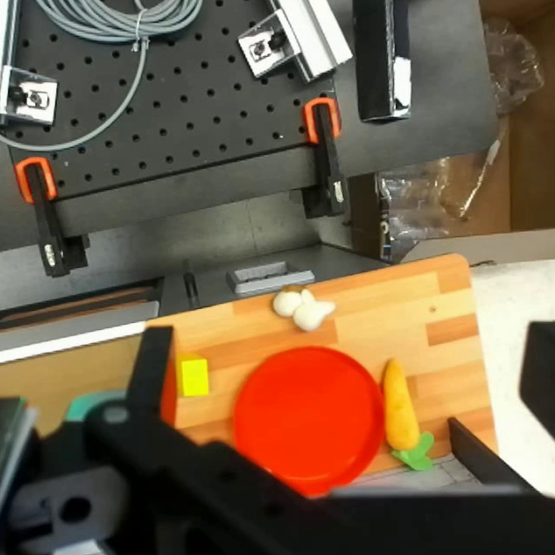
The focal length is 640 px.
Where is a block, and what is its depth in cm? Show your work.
Position in the image: (191, 361)
Edges: (191, 354), (194, 396)
Apparent size = sqrt((194 - 191)^2 + (396 - 354)^2) = 42 px
True size ≈ 4.9 cm
Distance from the camera = focal length * true size / apparent size = 640 * 4.9 / 42 = 74.7 cm
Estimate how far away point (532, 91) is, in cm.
122.3
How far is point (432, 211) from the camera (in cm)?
129.3
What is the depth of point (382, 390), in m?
0.791
